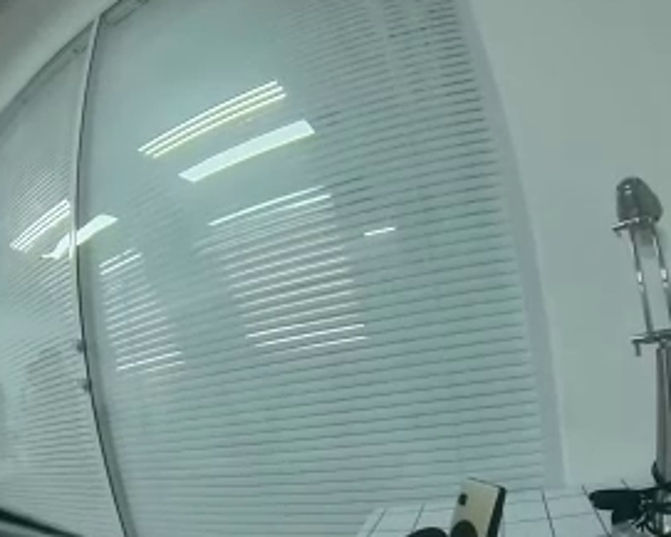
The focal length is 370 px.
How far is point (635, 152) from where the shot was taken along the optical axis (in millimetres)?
532

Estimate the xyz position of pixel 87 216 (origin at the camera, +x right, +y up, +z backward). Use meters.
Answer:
(-0.704, 0.183, -1.050)

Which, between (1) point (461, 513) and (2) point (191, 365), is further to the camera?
(2) point (191, 365)

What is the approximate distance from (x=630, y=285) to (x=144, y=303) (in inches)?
39.77

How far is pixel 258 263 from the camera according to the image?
792mm

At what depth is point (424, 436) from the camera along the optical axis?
0.600 metres

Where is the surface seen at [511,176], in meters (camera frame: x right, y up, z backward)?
(0.290, 0.170, -0.619)

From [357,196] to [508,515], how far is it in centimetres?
61.8

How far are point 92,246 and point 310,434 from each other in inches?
32.02

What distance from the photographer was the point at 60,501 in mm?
956

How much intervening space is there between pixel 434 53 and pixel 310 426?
781mm

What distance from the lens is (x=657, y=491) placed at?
0.888 feet

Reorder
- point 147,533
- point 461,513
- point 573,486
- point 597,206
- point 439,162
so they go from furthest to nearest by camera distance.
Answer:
point 147,533, point 439,162, point 597,206, point 573,486, point 461,513

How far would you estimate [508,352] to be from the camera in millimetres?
579

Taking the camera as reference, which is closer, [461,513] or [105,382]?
[461,513]

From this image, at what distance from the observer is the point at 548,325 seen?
0.541m

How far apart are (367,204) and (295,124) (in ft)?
0.821

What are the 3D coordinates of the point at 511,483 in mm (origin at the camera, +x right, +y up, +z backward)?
(301, -358, -520)

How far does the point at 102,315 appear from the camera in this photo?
0.958m

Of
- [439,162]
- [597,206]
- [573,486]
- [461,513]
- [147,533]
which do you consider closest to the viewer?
[461,513]

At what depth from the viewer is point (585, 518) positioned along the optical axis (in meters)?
0.354

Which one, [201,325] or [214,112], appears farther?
[214,112]

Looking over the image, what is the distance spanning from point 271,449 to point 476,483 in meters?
0.592
